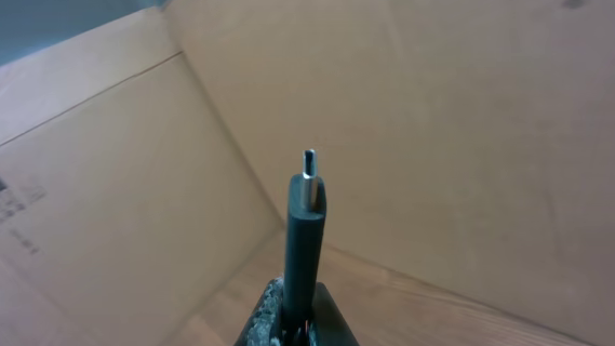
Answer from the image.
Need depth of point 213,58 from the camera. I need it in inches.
32.9 inches.
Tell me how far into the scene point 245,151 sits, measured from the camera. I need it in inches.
41.4 inches.
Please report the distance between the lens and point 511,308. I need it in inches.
24.2 inches.
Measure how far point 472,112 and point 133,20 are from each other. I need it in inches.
35.3 inches.
